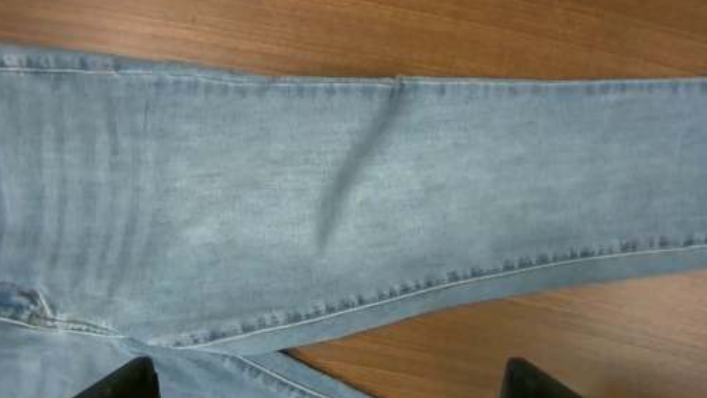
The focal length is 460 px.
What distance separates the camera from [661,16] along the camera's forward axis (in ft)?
1.289

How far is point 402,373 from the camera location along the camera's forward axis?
37.5 centimetres

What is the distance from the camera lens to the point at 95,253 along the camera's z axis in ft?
1.170

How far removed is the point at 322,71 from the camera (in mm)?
372

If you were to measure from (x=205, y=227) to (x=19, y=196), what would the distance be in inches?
5.92

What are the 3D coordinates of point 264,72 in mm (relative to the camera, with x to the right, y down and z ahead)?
(-72, -101, 369)

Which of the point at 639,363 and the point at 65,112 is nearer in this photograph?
the point at 65,112

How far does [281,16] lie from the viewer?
0.370 m

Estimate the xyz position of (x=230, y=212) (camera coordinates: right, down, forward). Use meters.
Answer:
(-0.099, 0.011, 0.365)

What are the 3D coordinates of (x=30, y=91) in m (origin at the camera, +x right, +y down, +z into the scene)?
(-0.257, -0.086, 0.355)

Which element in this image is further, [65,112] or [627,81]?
[627,81]

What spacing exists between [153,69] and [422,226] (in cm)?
25.0

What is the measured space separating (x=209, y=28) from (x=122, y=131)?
0.108 meters

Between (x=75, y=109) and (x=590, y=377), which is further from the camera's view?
(x=590, y=377)

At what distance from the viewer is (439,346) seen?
14.86 inches

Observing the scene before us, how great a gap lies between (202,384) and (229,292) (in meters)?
0.079

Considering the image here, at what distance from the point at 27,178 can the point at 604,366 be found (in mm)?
500

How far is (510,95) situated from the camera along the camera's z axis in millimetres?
382

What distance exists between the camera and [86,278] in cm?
35.6

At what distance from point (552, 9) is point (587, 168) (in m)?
0.134

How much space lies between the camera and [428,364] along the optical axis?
0.377 metres
